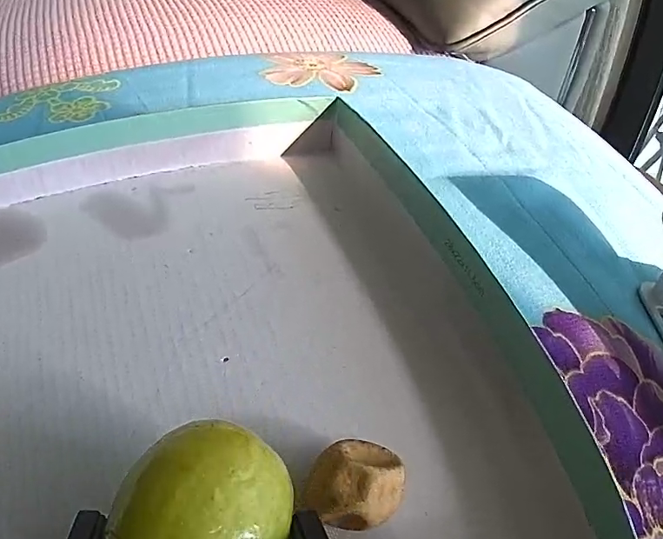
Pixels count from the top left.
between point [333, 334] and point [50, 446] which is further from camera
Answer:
Point [333, 334]
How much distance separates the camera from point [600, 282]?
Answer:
23.4cm
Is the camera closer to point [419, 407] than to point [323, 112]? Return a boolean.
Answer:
True
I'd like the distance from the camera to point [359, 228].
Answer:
23.1cm
